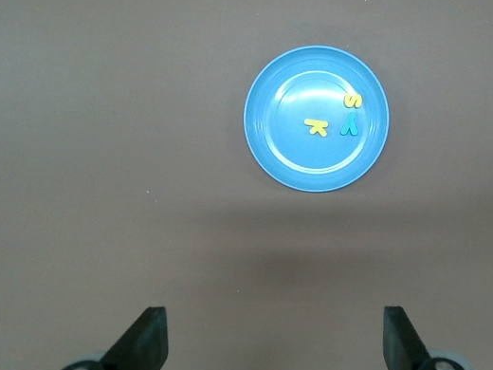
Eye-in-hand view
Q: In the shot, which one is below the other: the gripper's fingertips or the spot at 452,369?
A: The spot at 452,369 appears below the gripper's fingertips in the shot.
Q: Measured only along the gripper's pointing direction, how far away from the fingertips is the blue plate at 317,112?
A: About 363 millimeters, forward only.
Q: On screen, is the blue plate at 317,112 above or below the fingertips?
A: The blue plate at 317,112 appears above the fingertips in the photo.
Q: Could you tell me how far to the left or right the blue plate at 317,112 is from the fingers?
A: I'd say 34 millimeters to the right.
